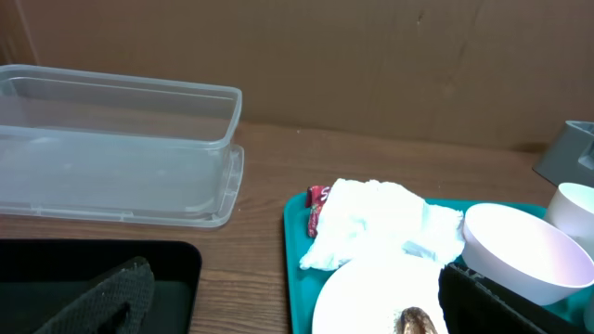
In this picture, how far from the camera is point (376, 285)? approx. 27.7 centimeters
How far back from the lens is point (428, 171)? approx. 52.9 centimeters
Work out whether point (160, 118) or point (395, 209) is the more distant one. point (160, 118)
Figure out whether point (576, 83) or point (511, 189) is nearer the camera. point (511, 189)
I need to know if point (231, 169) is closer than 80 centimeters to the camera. yes
